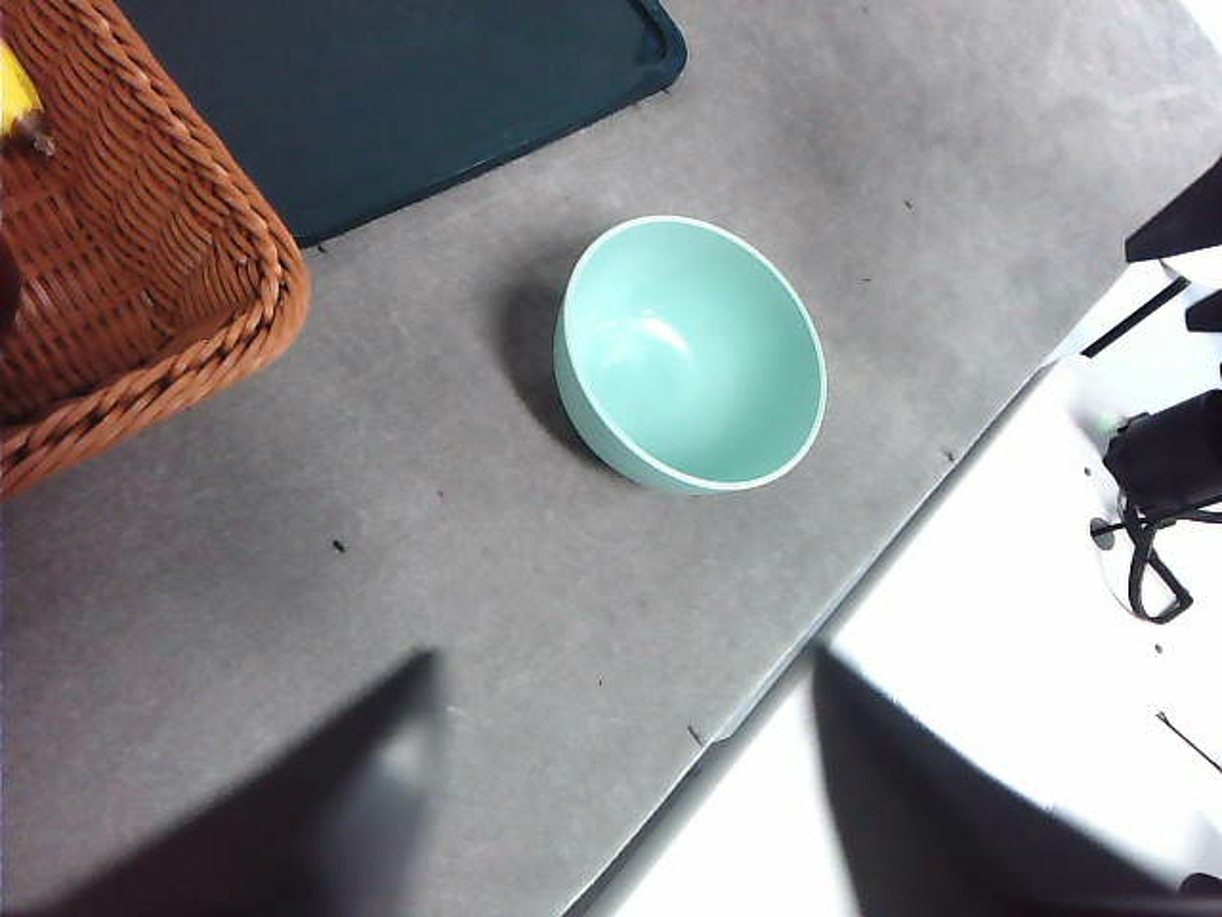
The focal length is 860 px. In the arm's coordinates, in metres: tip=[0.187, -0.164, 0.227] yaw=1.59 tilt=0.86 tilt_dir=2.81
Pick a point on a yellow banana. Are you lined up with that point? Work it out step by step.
Yellow banana: at (23, 119)
Where the gripper would land if lowered vertically: (400, 785)
Gap right in the picture ≈ -0.146 m
Gap up in the picture ≈ 0.187 m
Picture right, in the arm's axes = (cos(yaw), sin(yaw)) = (cos(1.59), sin(1.59)) = (-0.019, 1.000)
Picture up, in the arm's axes = (-sin(yaw), cos(yaw)) = (-1.000, -0.019)
Move = gap right × picture right + gap up × picture up = -0.146 × (-0.019, 1.000) + 0.187 × (-1.000, -0.019) = (-0.184, -0.150) m
Target = tip + move = (0.187, -0.164) + (-0.184, -0.150) = (0.003, -0.314) m
Length of the move = √((-0.184)² + (-0.150)²) = 0.237 m
Lined up (within 0.02 m)? 0.237 ≥ 0.02, so no
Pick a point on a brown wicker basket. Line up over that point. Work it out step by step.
Brown wicker basket: at (167, 281)
Where the gripper would land if lowered vertically: (400, 785)
Gap right in the picture ≈ -0.101 m
Gap up in the picture ≈ 0.157 m
Picture right, in the arm's axes = (cos(yaw), sin(yaw)) = (cos(1.59), sin(1.59)) = (-0.019, 1.000)
Picture up, in the arm's axes = (-sin(yaw), cos(yaw)) = (-1.000, -0.019)
Move = gap right × picture right + gap up × picture up = -0.101 × (-0.019, 1.000) + 0.157 × (-1.000, -0.019) = (-0.155, -0.104) m
Target = tip + move = (0.187, -0.164) + (-0.155, -0.104) = (0.032, -0.268) m
Length of the move = √((-0.155)² + (-0.104)²) = 0.187 m
Already lined up (within 0.02 m)? 0.187 ≥ 0.02, so no
